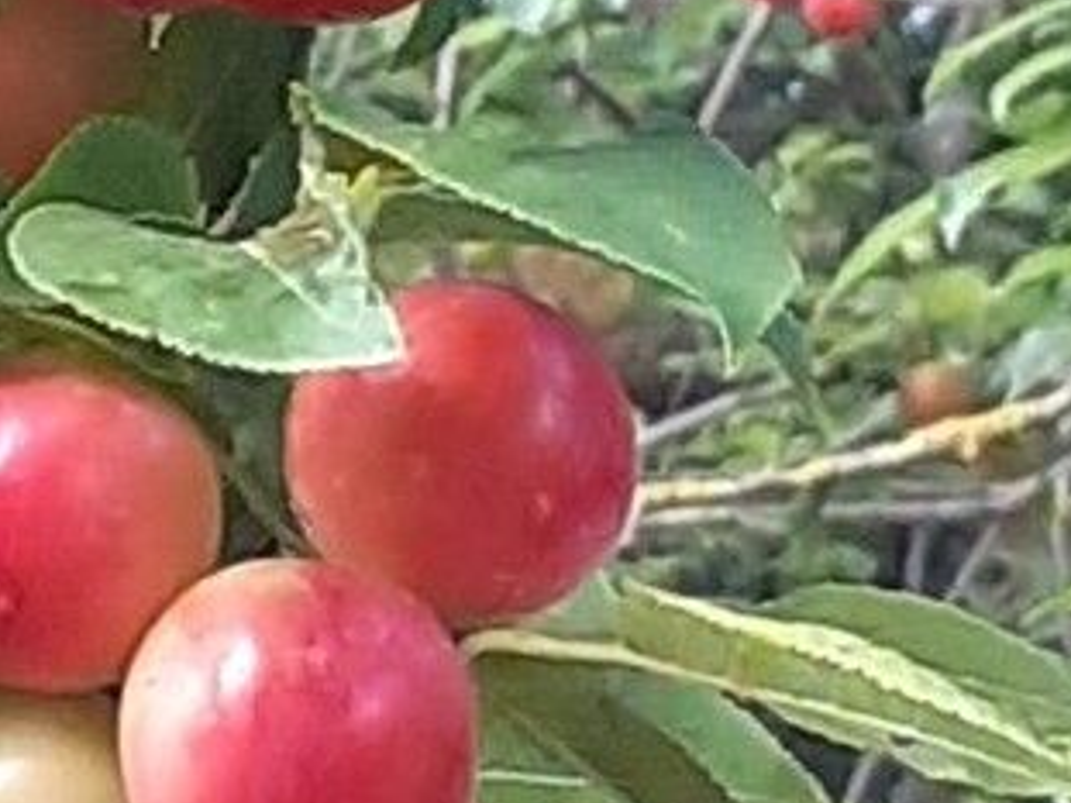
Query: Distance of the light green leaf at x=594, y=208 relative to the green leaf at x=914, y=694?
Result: ~4.5 centimeters.
